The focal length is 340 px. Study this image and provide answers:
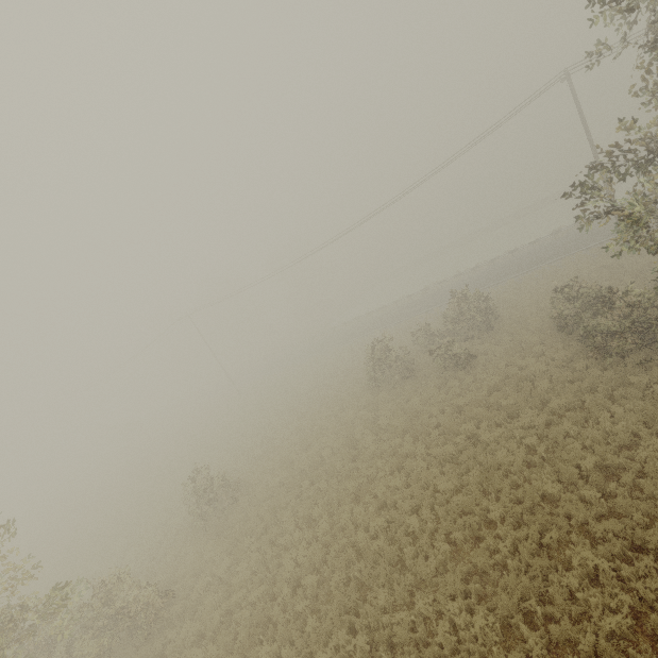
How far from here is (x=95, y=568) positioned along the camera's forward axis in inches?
791

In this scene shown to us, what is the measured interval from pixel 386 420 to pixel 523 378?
6949 mm

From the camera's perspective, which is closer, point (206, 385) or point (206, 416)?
point (206, 416)

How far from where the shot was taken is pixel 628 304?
1238 cm

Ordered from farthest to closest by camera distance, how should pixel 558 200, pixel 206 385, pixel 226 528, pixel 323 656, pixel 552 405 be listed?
pixel 206 385 > pixel 558 200 > pixel 226 528 > pixel 552 405 > pixel 323 656

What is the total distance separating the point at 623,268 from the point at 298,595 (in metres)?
25.0

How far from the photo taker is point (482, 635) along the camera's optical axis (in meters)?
7.58

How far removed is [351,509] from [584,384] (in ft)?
34.2

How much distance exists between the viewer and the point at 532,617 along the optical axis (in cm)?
781

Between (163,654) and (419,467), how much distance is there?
11562mm

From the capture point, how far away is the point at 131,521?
24.1 meters

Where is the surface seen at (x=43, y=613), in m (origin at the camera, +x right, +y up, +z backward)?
(-7.69, -7.67, -9.09)

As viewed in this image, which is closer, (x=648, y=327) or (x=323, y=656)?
(x=323, y=656)

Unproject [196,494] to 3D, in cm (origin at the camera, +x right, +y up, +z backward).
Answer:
(-712, -890, -1815)

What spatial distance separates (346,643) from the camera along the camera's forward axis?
9.08 metres

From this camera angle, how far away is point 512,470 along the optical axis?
11.6 metres

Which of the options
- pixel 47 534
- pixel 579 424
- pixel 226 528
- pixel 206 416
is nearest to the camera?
pixel 579 424

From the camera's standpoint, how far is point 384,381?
23698 mm
